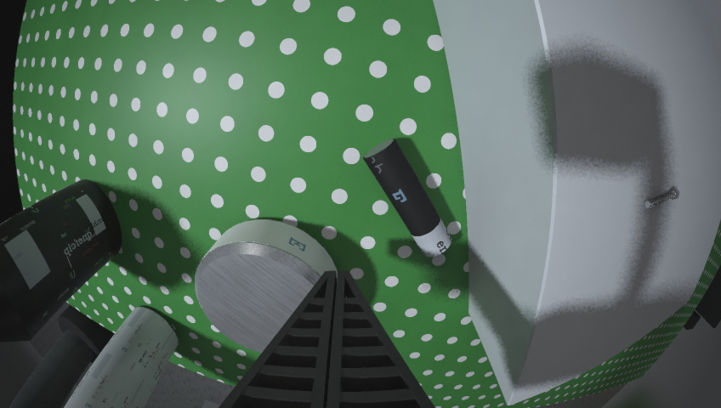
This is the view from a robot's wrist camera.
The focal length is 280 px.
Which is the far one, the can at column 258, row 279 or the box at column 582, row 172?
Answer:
the can
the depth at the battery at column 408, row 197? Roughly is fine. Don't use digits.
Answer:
thirteen centimetres
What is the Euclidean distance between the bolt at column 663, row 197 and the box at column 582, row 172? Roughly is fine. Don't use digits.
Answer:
five centimetres
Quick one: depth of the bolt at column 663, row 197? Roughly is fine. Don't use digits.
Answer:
six centimetres
